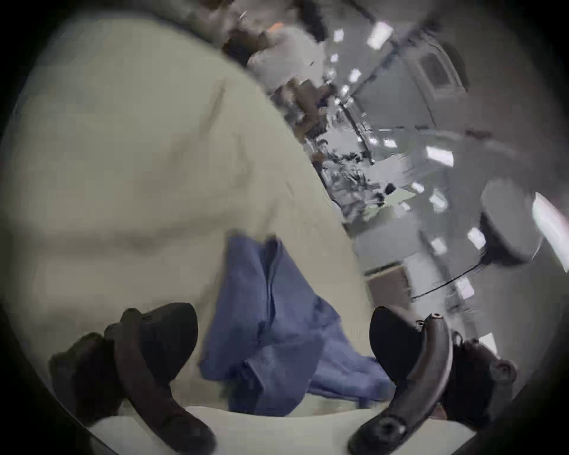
Input: What depth would a depth sensor at the camera report for pixel <349, 171>?
Output: 3.44 metres from the camera.
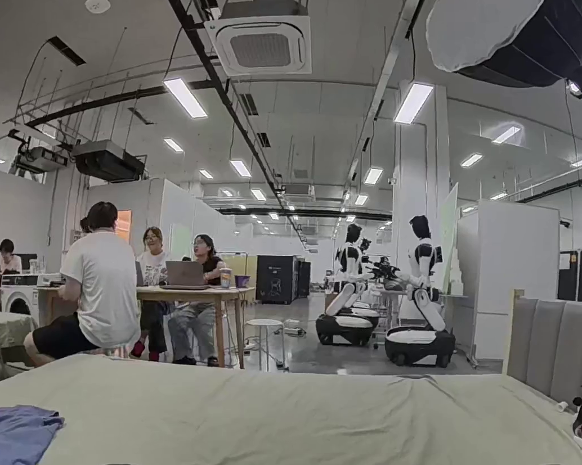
Input: What depth would a depth sensor at the camera report for pixel <542, 330>?
Output: 0.86 metres from the camera.
